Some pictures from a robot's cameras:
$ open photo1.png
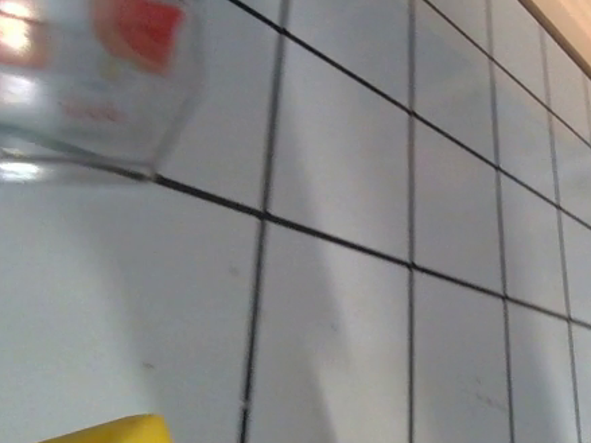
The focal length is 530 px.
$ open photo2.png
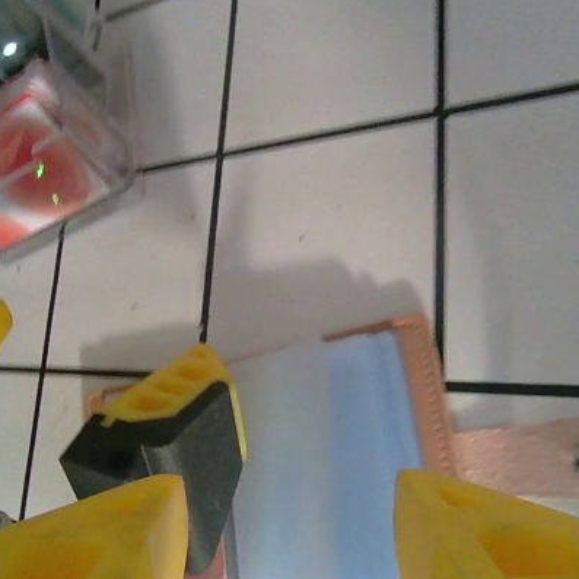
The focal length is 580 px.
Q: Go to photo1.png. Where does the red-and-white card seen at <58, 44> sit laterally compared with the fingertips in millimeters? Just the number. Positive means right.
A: -89
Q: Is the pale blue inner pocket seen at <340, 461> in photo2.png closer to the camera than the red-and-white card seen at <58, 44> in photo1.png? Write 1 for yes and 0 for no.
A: 0
